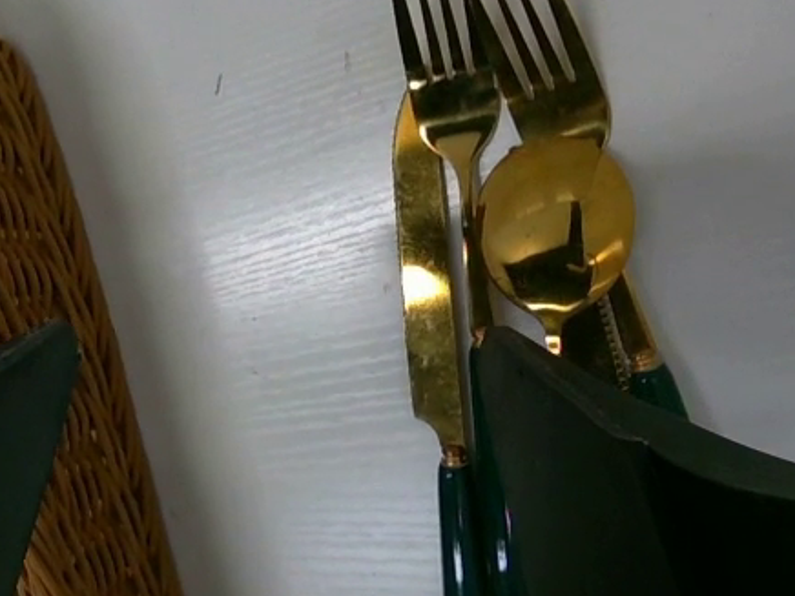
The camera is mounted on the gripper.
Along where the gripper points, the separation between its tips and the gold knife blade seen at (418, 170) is 7.0cm.
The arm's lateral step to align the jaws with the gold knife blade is 3.9cm right.
